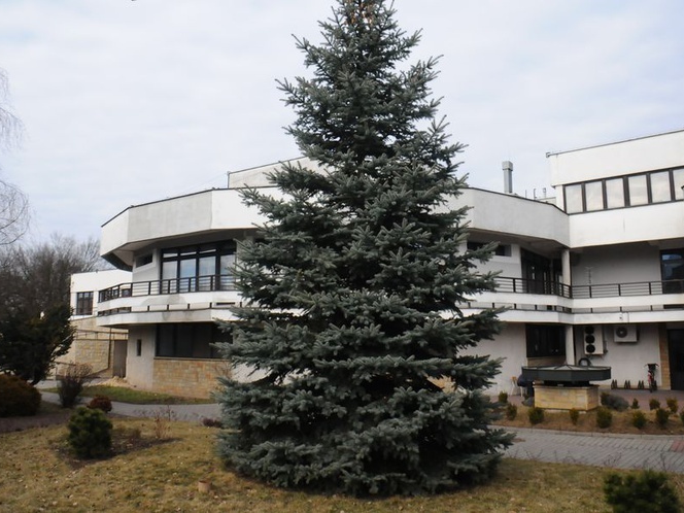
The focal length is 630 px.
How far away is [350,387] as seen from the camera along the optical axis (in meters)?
8.18

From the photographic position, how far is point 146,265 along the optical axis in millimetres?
28646

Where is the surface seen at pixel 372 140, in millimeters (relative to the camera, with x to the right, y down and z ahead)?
(454, -1737, 9450)

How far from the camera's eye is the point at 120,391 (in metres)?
25.9

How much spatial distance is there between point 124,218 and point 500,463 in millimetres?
21999

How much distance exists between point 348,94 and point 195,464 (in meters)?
5.94

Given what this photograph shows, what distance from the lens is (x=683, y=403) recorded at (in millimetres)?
21679

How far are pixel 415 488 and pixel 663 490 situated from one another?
9.42 feet

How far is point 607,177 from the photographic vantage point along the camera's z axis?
28.4m

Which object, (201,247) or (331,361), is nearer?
(331,361)

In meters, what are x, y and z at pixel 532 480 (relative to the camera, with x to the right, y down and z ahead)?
(2.61, 3.08, 8.73)

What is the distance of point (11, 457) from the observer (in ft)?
35.1

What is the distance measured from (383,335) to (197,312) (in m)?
17.1

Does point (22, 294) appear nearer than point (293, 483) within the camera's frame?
No

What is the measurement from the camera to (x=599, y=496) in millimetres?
7943

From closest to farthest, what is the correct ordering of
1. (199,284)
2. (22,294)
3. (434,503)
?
1. (434,503)
2. (199,284)
3. (22,294)

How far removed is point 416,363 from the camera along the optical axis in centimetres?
792

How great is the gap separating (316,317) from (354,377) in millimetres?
1102

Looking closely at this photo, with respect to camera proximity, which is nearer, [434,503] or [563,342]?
[434,503]

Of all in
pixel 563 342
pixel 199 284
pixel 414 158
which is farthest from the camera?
pixel 563 342

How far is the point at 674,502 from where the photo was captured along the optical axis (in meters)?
6.07

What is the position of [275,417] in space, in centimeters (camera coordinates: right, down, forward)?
(-85, 206, 805)

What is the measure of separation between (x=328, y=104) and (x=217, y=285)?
16400 mm
